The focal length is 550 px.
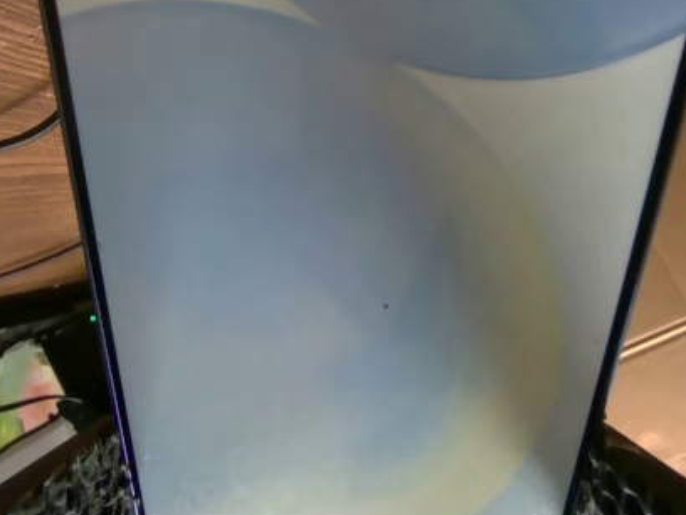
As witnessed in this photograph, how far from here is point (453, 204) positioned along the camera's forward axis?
0.07m

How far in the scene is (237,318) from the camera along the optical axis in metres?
0.08

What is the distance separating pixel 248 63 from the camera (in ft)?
0.22

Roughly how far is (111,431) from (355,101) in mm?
62

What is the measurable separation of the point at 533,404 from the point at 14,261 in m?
0.41

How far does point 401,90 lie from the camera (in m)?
0.07

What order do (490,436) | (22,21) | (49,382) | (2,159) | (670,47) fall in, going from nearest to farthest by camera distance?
(670,47) < (490,436) < (22,21) < (2,159) < (49,382)

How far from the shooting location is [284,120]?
0.07m

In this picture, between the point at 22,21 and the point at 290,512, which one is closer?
the point at 290,512

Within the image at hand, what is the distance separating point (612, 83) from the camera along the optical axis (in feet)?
0.21

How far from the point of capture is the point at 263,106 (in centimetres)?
6.9

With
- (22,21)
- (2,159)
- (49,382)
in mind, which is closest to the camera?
(22,21)

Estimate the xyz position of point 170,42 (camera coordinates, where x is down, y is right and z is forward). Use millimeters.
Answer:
(-26, -21, 67)

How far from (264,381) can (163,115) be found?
41 mm

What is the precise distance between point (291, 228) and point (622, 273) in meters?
0.05

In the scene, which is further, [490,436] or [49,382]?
[49,382]

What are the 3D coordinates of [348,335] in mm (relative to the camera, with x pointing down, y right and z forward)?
(11, 1, 80)

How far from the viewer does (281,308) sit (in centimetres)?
7.9

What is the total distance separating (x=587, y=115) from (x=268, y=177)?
42 millimetres

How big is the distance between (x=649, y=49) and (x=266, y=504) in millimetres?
88

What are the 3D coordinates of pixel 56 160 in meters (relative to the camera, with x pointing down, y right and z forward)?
(-0.051, -0.150, 0.290)

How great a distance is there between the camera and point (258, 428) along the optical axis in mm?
87

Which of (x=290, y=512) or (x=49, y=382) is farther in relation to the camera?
(x=49, y=382)
